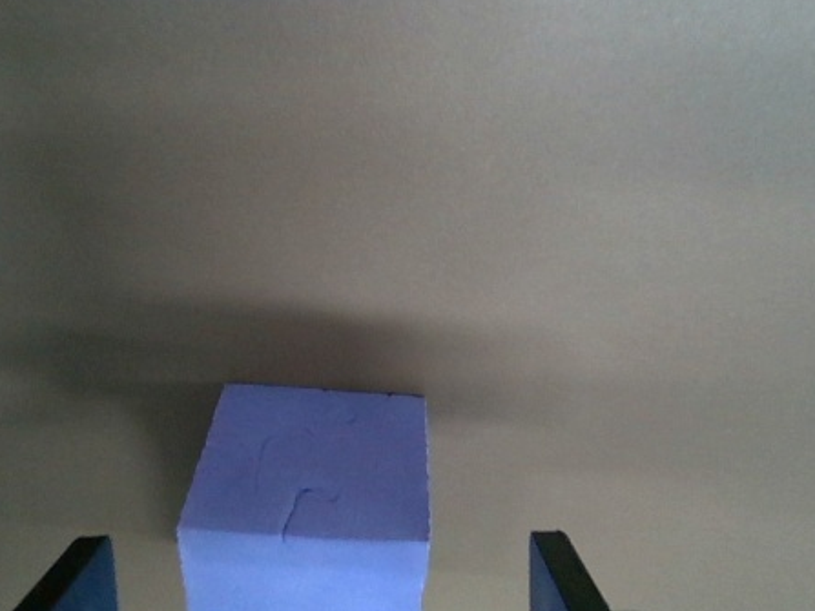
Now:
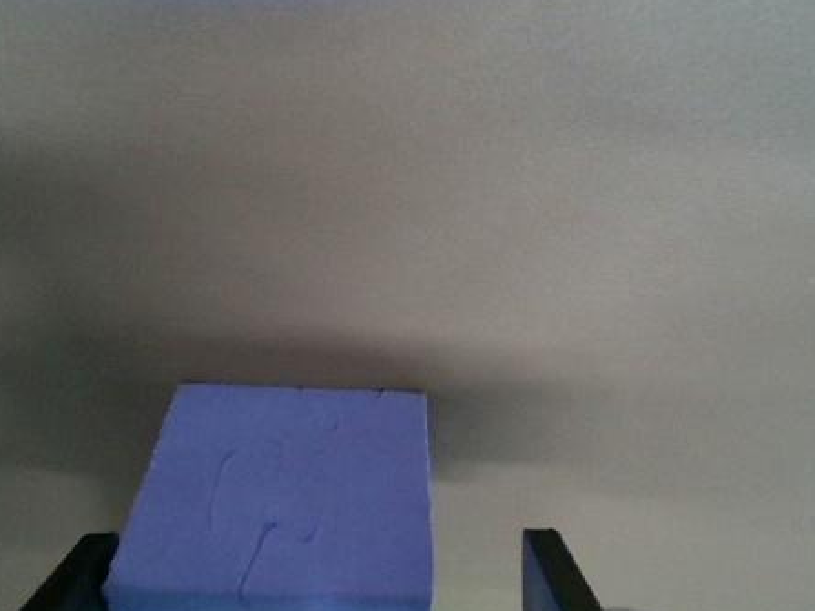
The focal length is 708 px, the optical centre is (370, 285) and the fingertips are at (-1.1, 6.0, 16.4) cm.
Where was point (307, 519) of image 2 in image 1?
[333, 486]
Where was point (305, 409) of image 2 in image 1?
[329, 406]
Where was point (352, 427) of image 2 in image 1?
[367, 421]
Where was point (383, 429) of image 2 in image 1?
[392, 423]
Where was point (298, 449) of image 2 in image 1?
[324, 436]
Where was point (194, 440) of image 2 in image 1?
[240, 426]
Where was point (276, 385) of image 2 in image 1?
[305, 387]
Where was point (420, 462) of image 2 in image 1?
[421, 448]
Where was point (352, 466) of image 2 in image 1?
[368, 442]
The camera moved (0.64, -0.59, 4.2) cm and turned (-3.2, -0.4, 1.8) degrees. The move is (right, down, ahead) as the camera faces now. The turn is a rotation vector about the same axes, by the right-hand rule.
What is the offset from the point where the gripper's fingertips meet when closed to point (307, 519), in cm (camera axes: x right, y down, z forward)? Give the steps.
In image 1: (333, 486)
Lens distortion: small
Corrected for the turn = (333, 486) rotated by (3.2, 0.4, -1.8) degrees = (344, 445)
Shift in y = 445 - 519 = -74 px
Pixels from centre = 445 - 285 = 160 px
Depth = (focal length * move down - pixels from centre * move ahead) / shift = (708 * (-0.59) - 160 * 4.2) / (-74) = (-417.72 - 672) / (-74) = -1089.72 / (-74) = 14.7 cm
Right of the camera = (x - centre x) * depth / focal length = (307 - 370) * 14.7 / 708 = -1.3 cm
Down from the camera = (y - centre y) * depth / focal length = (519 - 285) * 14.7 / 708 = 4.9 cm
From the fingertips = (right, down, depth) - fingertips = (-1.3, 4.9, 14.7) - (-1.1, 6.0, 16.4) = (-0.2, -1.1, -1.7) cm
Is that point where the fingertips would close? maybe
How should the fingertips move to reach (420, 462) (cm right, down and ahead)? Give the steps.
In image 1: (421, 448)
Lens distortion: small
Corrected for the turn = (421, 448) rotated by (3.2, 0.4, -1.8) degrees = (430, 405)
Shift in y = 405 - 462 = -57 px
Pixels from centre = 405 - 285 = 120 px
Depth = (focal length * move down - pixels from centre * move ahead) / shift = (708 * (-0.59) - 120 * 4.2) / (-57) = (-417.72 - 504) / (-57) = -921.72 / (-57) = 16.2 cm
Right of the camera = (x - centre x) * depth / focal length = (420 - 370) * 16.2 / 708 = 1.1 cm
Down from the camera = (y - centre y) * depth / focal length = (462 - 285) * 16.2 / 708 = 4.0 cm
From the fingertips = (right, down, depth) - fingertips = (1.1, 4.0, 16.2) - (-1.1, 6.0, 16.4) = (2.2, -2.0, -0.2) cm
Is that point where the fingertips would close? no
